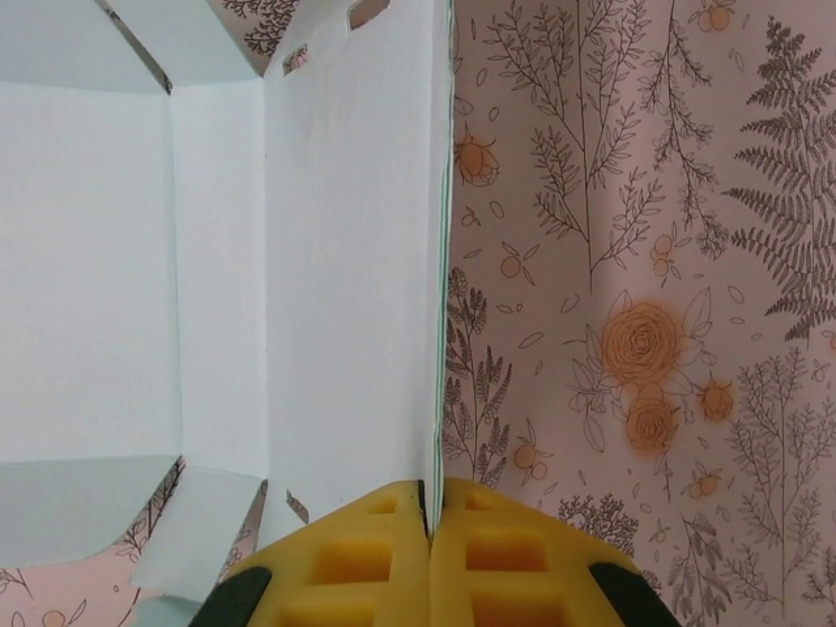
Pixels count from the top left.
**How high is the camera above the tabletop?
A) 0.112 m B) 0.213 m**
B

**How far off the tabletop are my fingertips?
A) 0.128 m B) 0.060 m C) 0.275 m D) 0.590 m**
A

